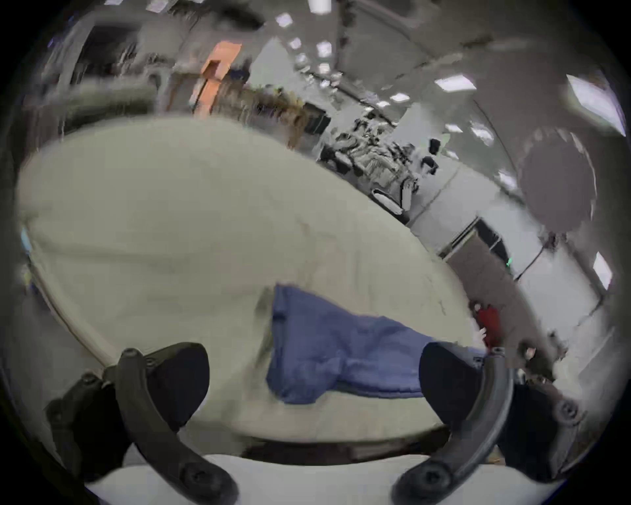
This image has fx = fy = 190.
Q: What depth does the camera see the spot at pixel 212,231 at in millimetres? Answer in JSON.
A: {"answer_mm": 243}
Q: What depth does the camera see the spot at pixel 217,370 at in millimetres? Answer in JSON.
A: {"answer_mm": 133}
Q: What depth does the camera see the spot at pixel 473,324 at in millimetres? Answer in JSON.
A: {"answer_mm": 752}
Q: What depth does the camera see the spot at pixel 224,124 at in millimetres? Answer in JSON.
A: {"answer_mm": 743}
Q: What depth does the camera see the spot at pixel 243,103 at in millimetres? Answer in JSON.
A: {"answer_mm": 2046}
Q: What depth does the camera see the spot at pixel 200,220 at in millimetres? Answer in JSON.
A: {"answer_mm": 243}
